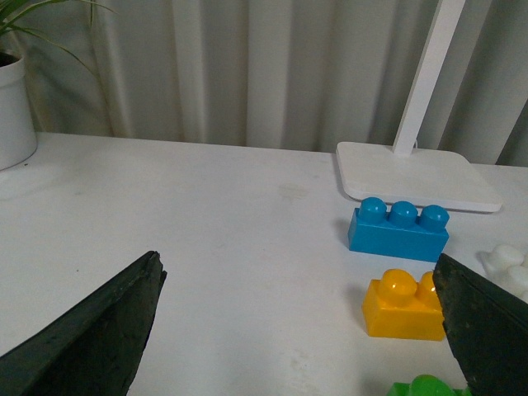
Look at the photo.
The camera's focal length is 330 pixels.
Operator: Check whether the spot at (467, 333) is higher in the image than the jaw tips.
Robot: No
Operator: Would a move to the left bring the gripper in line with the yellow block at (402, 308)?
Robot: No
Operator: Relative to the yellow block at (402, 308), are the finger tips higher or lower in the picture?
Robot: Higher
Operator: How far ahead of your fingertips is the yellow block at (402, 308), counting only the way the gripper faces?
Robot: 100 millimetres
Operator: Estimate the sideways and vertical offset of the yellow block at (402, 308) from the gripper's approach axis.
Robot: Right: 97 millimetres; down: 132 millimetres
